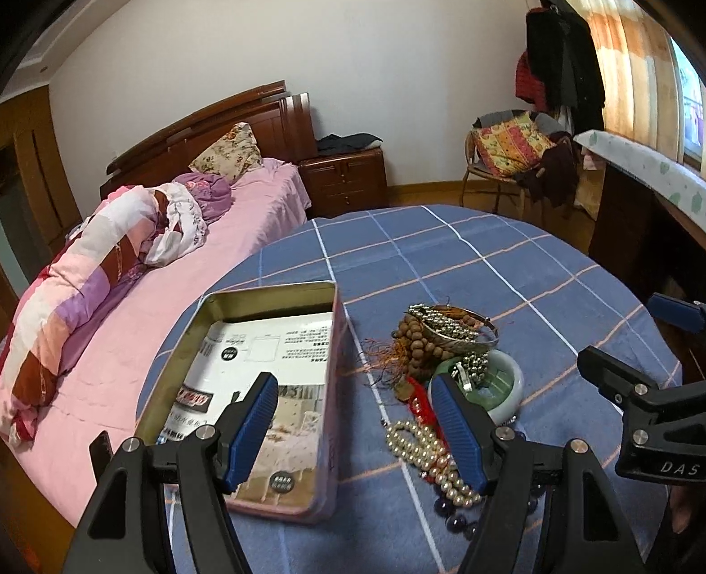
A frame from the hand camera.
> Which of the spot at (351, 120) and the spot at (437, 471) is at the front, depth-wise?
the spot at (437, 471)
> Is the spot at (440, 409) more distant from the camera than 20 cm?
nope
> The spot at (462, 192) is how far from the camera?
140.8 cm
> How far is the spot at (440, 409) away from the spot at (351, 120)?
209.5 cm
> Find the depth of the spot at (531, 332).
22.2 cm
> Say which is nearer to the lens: the spot at (304, 117) or the spot at (254, 312).
the spot at (254, 312)
